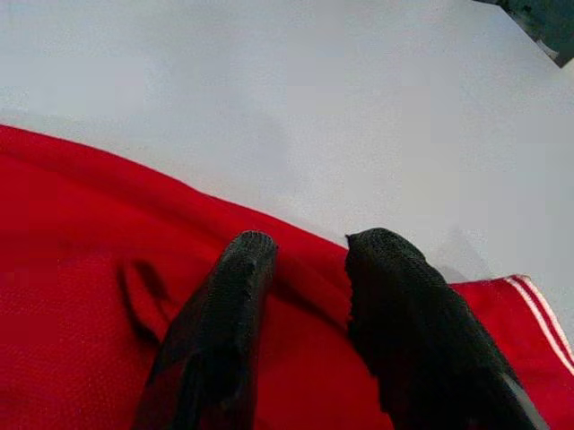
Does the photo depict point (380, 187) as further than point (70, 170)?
Yes

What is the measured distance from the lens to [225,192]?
0.17 meters

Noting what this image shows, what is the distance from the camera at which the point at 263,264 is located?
0.08 metres

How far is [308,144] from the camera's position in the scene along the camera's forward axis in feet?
0.70

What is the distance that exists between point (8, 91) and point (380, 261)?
18.3cm

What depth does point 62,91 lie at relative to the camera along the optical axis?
17.5 centimetres

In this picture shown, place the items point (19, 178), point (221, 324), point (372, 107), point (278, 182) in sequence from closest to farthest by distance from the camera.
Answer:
point (221, 324)
point (19, 178)
point (278, 182)
point (372, 107)

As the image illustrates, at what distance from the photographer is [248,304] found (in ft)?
0.22

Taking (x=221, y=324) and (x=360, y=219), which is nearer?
(x=221, y=324)

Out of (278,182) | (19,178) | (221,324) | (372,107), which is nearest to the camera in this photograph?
(221,324)

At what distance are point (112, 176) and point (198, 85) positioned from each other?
0.10 meters

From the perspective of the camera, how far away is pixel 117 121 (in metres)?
0.18

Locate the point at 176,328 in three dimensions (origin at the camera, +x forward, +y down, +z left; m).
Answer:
(0.067, 0.022, 0.020)

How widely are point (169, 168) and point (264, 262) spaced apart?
0.337 ft

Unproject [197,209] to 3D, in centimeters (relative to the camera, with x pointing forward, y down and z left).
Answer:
(13.5, -0.1, 3.3)

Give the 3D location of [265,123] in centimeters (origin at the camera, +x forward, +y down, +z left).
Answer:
(21.3, -5.3, 1.2)

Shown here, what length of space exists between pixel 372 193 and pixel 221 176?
89 mm

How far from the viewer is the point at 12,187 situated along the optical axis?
0.12 metres

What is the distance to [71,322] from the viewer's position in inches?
3.22

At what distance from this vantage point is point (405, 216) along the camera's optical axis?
208 mm

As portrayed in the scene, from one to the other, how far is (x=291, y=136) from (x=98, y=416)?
0.559 feet

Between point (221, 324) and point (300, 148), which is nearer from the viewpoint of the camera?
point (221, 324)

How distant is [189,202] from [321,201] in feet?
0.26
